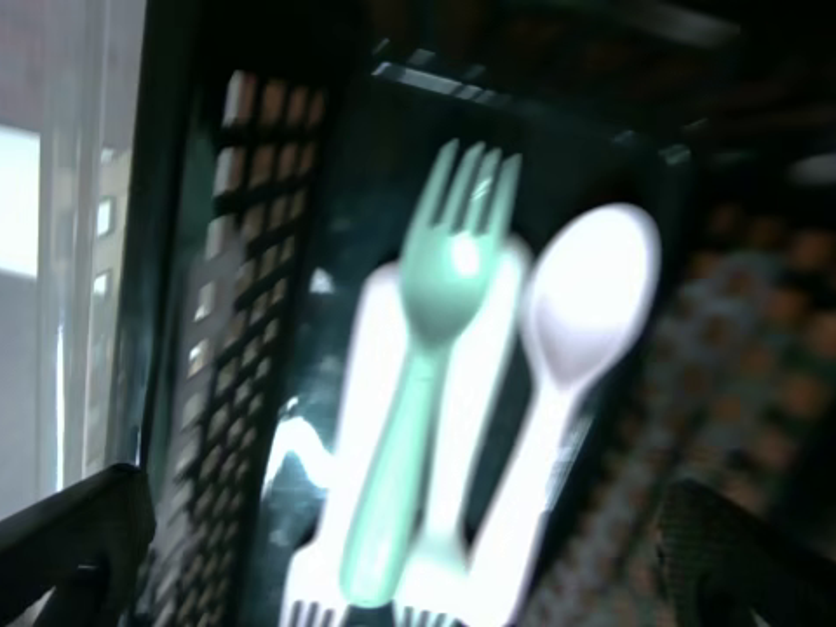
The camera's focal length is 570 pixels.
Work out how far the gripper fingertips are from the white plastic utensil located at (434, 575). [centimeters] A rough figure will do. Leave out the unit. 11
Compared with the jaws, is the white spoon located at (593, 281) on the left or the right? right
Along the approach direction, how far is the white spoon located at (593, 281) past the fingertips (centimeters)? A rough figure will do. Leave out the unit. 7
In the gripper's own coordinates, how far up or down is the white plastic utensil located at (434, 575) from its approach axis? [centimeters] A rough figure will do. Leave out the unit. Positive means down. 9
